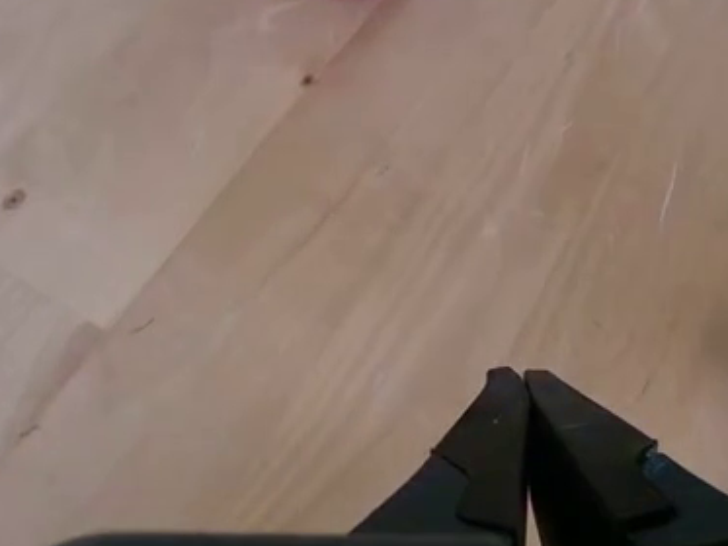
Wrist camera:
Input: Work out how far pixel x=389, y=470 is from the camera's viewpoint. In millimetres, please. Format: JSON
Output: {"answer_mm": 166}
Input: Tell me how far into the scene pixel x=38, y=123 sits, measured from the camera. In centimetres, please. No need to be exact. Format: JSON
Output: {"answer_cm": 18}
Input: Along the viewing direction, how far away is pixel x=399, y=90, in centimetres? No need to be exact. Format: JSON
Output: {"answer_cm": 20}
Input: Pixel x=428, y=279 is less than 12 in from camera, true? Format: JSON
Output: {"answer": true}
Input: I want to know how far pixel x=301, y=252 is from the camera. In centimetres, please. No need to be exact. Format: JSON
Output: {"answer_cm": 18}
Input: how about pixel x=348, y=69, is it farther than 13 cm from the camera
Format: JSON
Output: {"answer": true}
